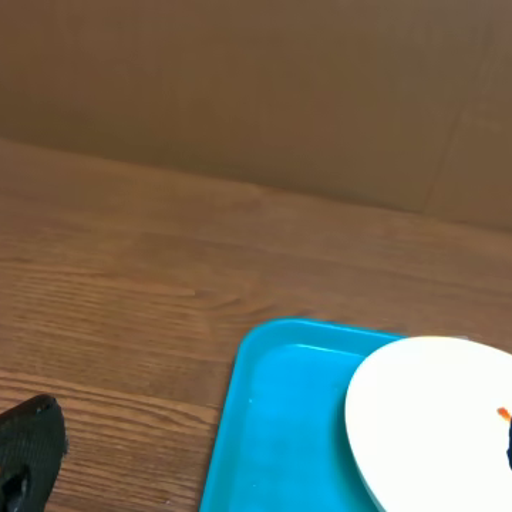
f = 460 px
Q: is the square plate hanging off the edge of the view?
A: The plate running out of view is round, not square.
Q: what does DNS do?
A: translates domain names to IP addresses
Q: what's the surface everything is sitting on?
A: a brown wood-grain tabletop
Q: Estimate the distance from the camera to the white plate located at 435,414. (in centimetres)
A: 31.8 centimeters
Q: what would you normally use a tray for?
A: carrying or holding items
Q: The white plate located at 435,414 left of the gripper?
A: no
